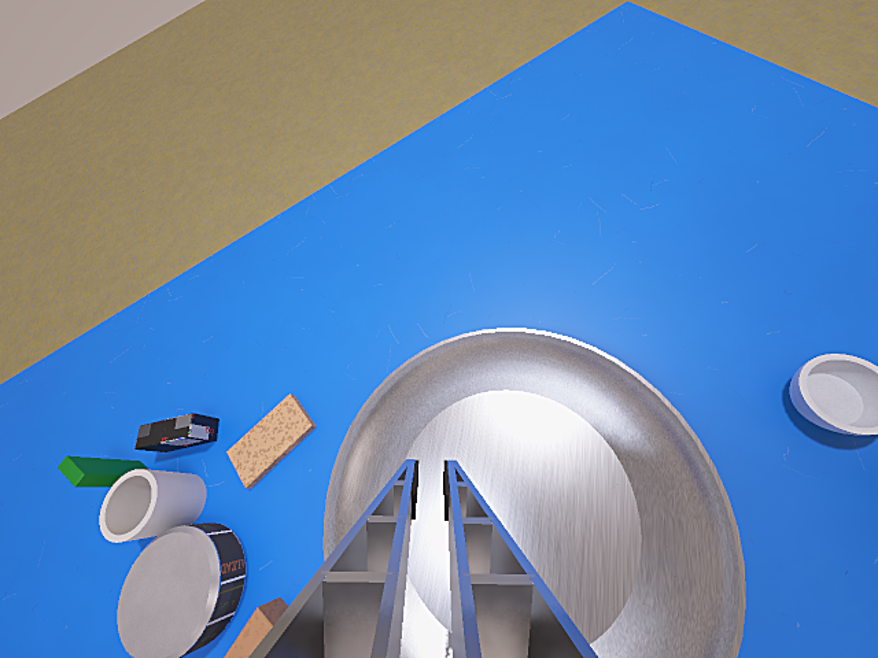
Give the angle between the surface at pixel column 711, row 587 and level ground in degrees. 41
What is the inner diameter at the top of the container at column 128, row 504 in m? 0.04
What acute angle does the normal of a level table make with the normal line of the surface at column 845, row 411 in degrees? 0
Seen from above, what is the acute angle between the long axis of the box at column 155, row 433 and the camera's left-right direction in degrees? 10
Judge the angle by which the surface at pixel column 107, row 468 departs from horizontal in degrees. 90
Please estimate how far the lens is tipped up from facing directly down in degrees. 27
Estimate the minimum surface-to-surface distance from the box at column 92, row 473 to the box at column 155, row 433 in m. 0.02
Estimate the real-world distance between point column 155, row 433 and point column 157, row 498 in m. 0.07
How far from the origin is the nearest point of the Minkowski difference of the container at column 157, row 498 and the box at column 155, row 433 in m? 0.02
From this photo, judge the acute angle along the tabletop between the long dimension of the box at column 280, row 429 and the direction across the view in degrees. 43
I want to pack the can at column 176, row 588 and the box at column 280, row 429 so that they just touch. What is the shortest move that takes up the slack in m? 0.03
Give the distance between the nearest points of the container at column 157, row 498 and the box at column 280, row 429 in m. 0.03
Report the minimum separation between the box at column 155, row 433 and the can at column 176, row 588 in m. 0.07
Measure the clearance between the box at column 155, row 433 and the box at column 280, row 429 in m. 0.02
